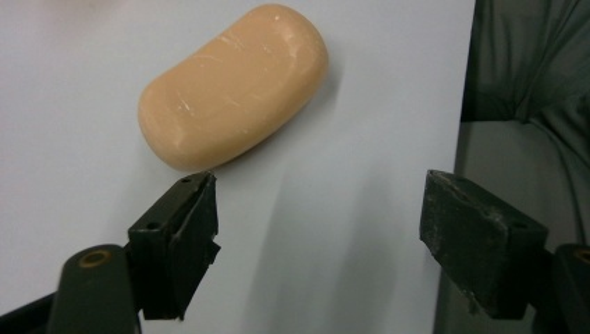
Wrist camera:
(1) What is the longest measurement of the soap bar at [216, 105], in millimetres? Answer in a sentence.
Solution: The estimated length of the soap bar at [216, 105] is 93 millimetres.
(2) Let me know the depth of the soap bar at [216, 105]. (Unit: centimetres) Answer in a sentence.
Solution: Measured from the camera, the soap bar at [216, 105] is 14 centimetres away.
